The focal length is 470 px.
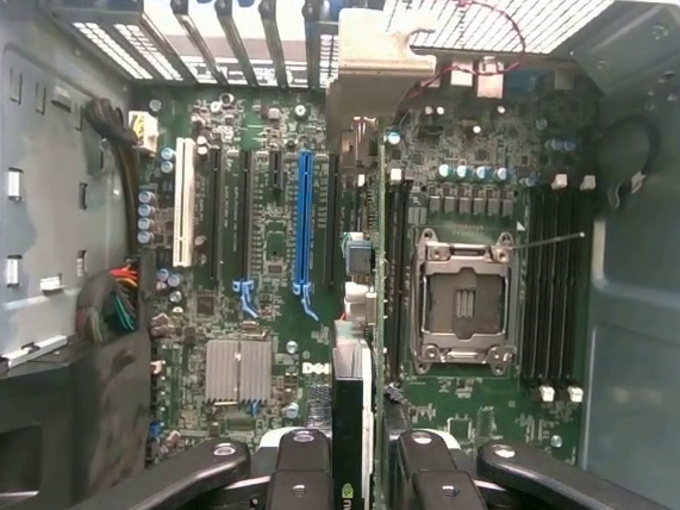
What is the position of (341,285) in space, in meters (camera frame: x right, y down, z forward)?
(0.001, 0.021, 0.327)

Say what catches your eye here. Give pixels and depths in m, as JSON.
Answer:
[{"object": "processor socket", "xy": [465, 298], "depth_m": 0.333}, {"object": "gpu", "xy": [354, 392], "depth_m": 0.124}]

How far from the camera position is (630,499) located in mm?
83

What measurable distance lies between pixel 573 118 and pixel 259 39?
0.748 ft

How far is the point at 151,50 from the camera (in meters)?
0.260

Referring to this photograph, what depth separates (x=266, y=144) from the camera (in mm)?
325

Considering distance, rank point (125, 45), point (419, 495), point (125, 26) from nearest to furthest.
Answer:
point (419, 495) < point (125, 26) < point (125, 45)

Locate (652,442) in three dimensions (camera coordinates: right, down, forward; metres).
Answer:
(0.181, 0.109, 0.272)

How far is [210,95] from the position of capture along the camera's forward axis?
1.057 ft

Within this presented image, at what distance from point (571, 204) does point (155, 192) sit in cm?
29.1

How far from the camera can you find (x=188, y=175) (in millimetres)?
312

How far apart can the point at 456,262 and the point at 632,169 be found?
12.4 cm

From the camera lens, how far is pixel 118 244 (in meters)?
0.310

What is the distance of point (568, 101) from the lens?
33.3 cm

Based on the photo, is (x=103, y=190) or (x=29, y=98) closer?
(x=29, y=98)

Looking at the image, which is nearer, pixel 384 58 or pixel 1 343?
pixel 384 58

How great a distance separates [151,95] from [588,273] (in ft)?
1.093

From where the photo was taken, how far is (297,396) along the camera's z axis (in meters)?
0.333
